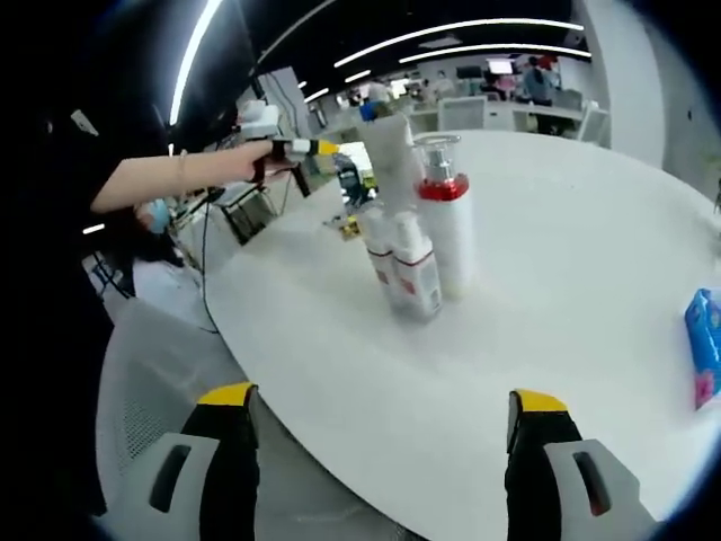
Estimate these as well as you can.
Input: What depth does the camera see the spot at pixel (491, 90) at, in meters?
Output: Approximately 2.637 meters.
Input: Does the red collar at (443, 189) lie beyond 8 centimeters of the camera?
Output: Yes.
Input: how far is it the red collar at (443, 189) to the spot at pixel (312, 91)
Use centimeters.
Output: Approximately 541.5 centimeters.
